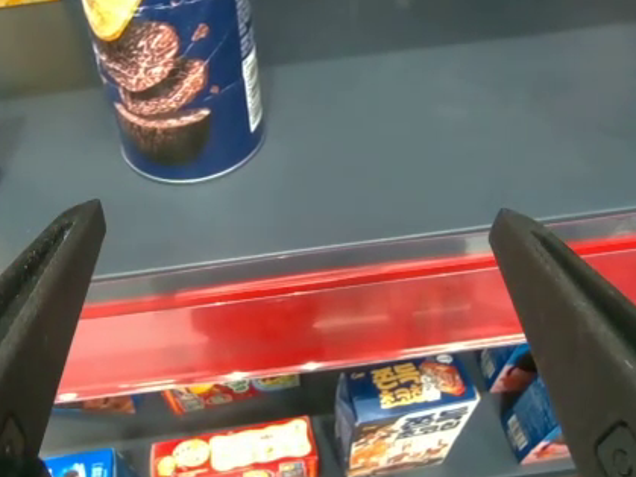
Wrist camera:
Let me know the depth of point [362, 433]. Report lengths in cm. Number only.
41.8
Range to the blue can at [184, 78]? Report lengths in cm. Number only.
17.6
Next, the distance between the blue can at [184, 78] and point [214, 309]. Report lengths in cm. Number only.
8.4
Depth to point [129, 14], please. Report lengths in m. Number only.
0.156
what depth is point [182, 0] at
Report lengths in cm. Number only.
15.7
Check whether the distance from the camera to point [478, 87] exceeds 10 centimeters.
yes
